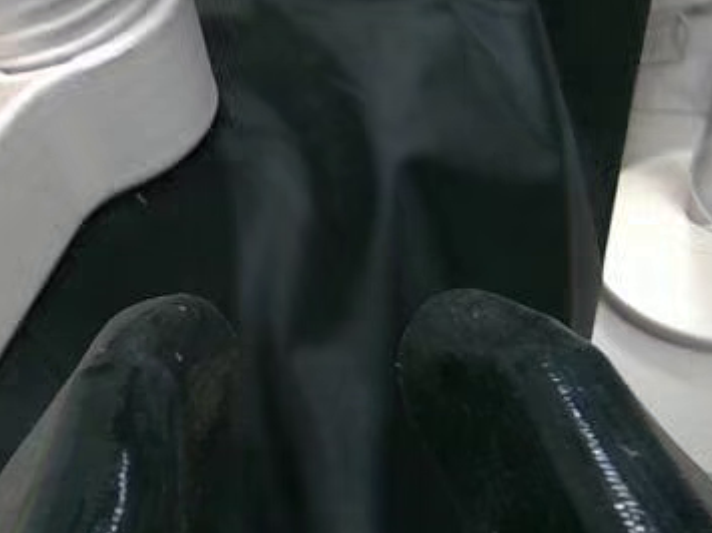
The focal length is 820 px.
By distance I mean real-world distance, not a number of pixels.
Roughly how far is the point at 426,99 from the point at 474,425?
12.3 centimetres

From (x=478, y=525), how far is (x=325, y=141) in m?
0.12

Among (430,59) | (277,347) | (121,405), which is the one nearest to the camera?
(121,405)

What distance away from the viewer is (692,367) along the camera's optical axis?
882 millimetres

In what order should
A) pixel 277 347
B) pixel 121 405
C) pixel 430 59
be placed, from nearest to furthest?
pixel 121 405 < pixel 277 347 < pixel 430 59

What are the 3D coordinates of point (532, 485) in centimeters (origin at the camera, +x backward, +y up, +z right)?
(-6.8, -1.8, 1.4)

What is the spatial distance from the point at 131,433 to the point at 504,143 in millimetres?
141

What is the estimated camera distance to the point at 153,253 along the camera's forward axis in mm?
161

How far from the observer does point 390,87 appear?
193mm

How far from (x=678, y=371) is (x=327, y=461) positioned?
0.82m

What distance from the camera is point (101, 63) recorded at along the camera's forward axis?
159 millimetres

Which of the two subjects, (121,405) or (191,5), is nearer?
(121,405)

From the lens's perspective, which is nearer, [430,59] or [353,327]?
[353,327]

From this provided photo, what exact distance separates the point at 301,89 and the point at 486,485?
13.3cm

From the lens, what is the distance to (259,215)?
165 millimetres

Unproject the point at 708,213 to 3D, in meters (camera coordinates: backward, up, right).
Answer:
(-0.943, 0.057, 0.381)

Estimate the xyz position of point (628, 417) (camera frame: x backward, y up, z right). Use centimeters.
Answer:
(-6.8, -1.2, 2.2)

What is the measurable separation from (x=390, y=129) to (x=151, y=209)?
0.182 feet

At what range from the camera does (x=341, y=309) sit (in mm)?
154

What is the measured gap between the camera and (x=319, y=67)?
0.652 ft

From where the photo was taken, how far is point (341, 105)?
189 mm

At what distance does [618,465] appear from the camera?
64 mm
